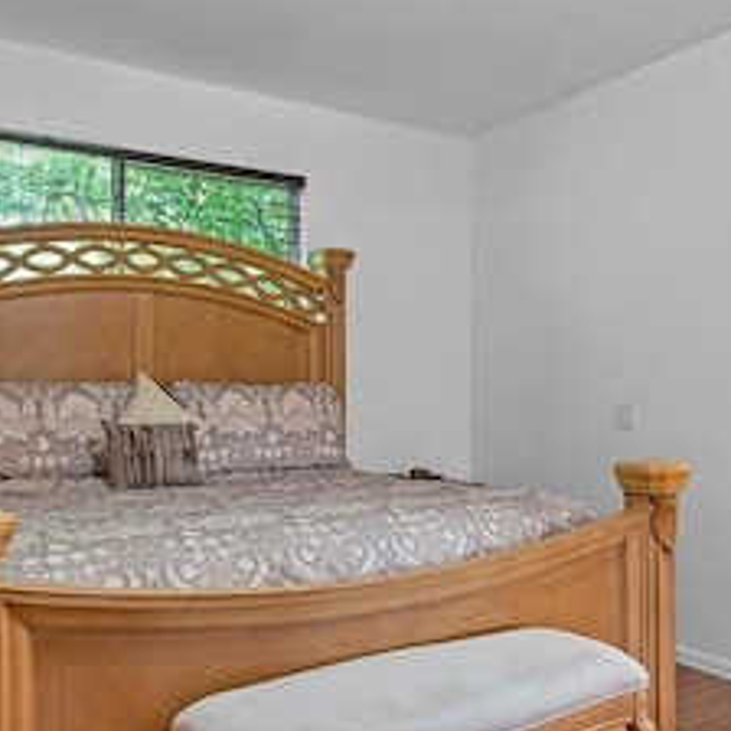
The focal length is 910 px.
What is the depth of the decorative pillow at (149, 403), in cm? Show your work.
Edge pixels: (110, 419), (200, 419)
Actual size ≈ 32.6 cm
Apparent size = 200 - 110 = 90 px
Distance from the camera = focal length × actual size / apparent size = 910 × 32.6 / 90 = 329.6 cm
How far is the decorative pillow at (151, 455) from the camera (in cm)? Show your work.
Edge pixels: (102, 454), (199, 454)
Actual size ≈ 31.8 cm
Apparent size = 199 - 102 = 97 px
Distance from the camera = focal length × actual size / apparent size = 910 × 31.8 / 97 = 298.3 cm
